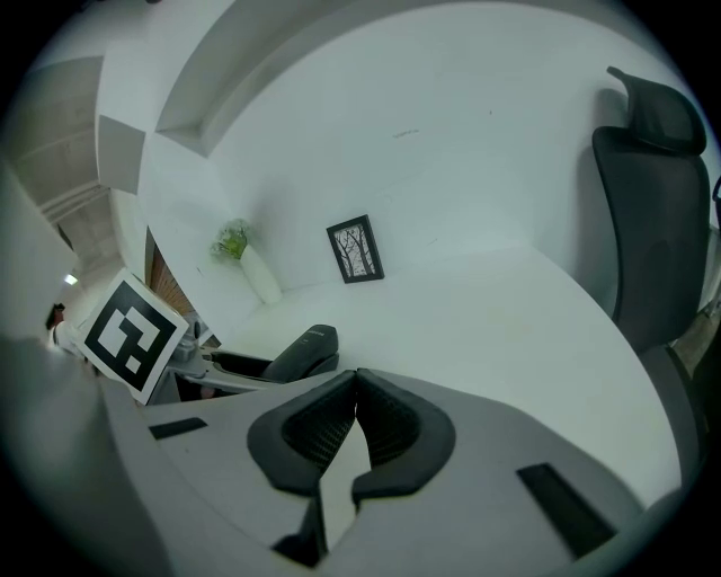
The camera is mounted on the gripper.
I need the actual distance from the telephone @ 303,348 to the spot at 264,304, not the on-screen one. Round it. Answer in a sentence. The real-world distance between the telephone @ 303,348 and the spot at 264,304 is approximately 43 centimeters.
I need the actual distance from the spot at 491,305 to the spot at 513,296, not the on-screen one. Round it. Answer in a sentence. The real-world distance between the spot at 491,305 and the spot at 513,296 is approximately 4 centimeters.
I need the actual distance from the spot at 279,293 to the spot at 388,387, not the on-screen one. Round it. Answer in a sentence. The real-world distance between the spot at 279,293 and the spot at 388,387 is approximately 53 centimeters.
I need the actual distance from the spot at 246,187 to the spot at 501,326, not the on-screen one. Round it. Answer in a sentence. The real-world distance between the spot at 246,187 and the spot at 501,326 is approximately 67 centimeters.
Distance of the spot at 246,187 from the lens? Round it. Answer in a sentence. In this image, the depth of the spot at 246,187 is roughly 41 centimeters.
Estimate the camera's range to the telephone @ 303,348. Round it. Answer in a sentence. The estimated depth of the telephone @ 303,348 from the camera is 19 centimeters.
